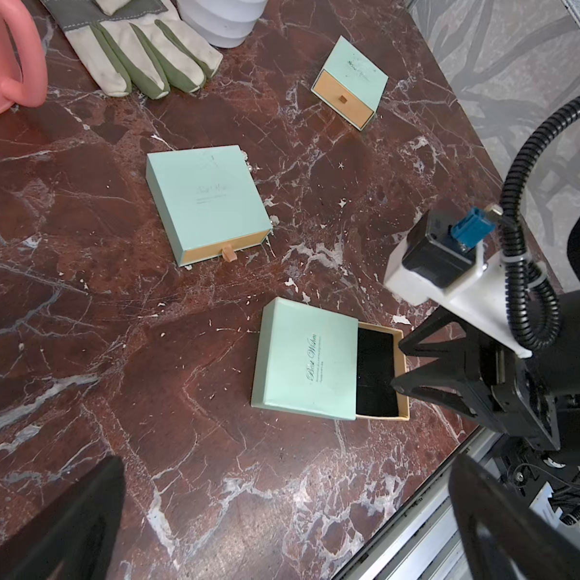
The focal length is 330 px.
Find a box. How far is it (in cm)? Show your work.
Position in the image: (203, 188)
Endpoints: (189, 150), (230, 260)
Size in pixels = √((230 - 189)² + (260 - 150)²) = 117 px
Actual size ≈ 10.6 cm
Depth = focal length × actual size / size in pixels = 330 × 10.6 / 117 = 29.9 cm
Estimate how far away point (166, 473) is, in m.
0.25
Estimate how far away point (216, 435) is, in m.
0.28
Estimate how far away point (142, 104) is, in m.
0.35
